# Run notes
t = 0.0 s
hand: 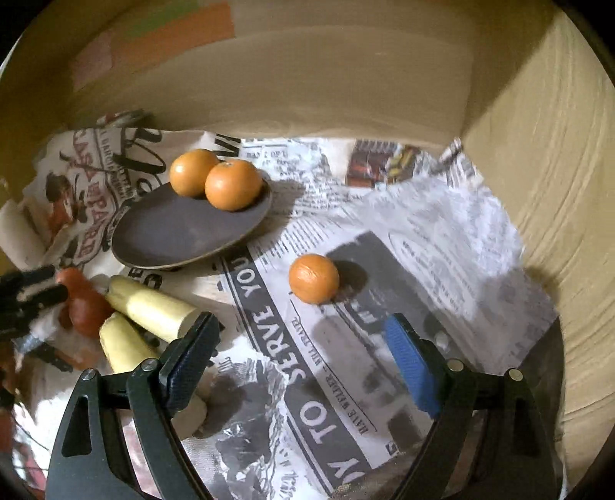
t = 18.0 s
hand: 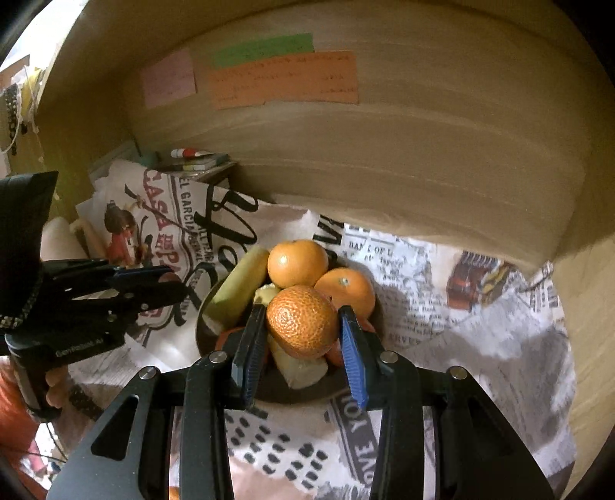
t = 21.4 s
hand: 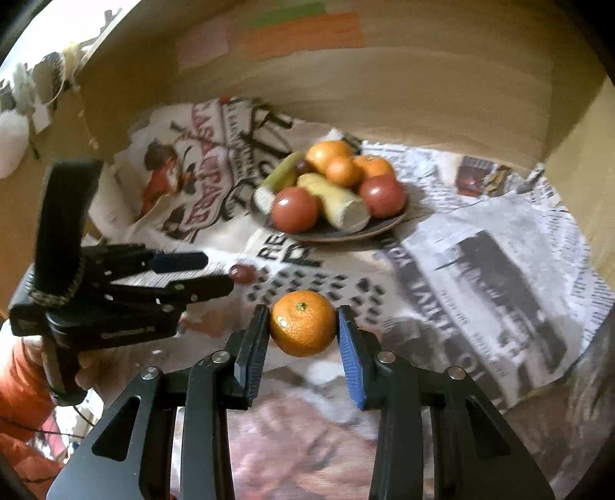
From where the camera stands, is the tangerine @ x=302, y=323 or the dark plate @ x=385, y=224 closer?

The tangerine.

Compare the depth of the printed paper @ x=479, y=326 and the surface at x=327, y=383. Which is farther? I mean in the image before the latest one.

The printed paper @ x=479, y=326.

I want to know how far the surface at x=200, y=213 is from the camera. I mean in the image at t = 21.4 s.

33.3 cm.

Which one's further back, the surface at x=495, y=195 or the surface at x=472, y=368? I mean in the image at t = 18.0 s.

The surface at x=495, y=195.

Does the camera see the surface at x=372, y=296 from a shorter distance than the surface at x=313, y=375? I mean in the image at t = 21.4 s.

No.

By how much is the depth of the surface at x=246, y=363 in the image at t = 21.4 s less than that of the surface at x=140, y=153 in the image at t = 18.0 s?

32.7 cm.

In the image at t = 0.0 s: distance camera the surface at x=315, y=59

22.6 cm.

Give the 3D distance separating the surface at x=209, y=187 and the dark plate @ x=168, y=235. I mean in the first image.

7.1 cm.

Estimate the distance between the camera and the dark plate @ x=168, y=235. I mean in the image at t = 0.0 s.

23.7 cm.

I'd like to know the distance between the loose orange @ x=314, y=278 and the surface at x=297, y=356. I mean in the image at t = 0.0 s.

5.6 cm.

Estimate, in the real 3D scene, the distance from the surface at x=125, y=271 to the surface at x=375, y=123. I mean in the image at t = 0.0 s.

36.6 cm.

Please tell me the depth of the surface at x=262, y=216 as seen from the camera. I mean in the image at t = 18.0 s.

29.7 cm.

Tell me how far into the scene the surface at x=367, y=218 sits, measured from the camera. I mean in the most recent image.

23.0 cm.

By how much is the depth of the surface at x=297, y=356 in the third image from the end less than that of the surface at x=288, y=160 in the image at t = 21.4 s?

15.4 cm.

